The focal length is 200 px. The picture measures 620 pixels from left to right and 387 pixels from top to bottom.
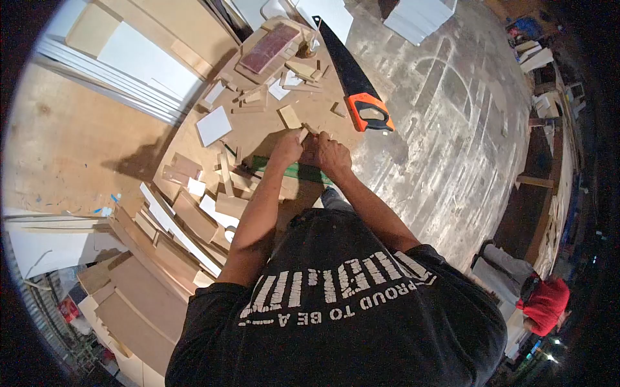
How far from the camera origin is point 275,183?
435mm

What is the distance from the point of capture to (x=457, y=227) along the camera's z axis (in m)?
1.625

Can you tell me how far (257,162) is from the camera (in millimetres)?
598

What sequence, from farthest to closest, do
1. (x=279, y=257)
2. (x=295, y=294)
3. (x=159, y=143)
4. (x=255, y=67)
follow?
(x=159, y=143), (x=255, y=67), (x=279, y=257), (x=295, y=294)

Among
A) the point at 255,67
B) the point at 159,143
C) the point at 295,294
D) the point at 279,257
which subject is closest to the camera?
the point at 295,294

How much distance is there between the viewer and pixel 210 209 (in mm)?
574

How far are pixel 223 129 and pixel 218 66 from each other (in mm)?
765

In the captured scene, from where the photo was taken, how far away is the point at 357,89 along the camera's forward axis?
1.919 ft

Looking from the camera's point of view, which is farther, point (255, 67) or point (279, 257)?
point (255, 67)

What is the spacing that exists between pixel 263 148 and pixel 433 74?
1.815m

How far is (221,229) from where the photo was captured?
0.597 meters

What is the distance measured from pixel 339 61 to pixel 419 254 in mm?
630

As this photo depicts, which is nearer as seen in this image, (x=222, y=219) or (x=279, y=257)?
(x=279, y=257)

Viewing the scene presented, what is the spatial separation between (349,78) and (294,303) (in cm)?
65.0

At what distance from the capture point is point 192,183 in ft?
1.906

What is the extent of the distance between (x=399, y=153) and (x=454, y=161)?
665mm

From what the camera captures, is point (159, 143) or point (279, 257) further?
point (159, 143)

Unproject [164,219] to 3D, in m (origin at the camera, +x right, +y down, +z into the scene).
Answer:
(-0.505, 0.112, 0.563)

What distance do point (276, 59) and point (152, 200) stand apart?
2.140ft

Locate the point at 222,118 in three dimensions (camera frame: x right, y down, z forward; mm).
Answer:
(-255, -212, 535)

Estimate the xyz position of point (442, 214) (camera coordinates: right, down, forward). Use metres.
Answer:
(1.290, 0.256, 1.576)

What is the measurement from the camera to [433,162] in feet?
4.904

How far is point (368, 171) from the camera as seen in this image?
1.465 m
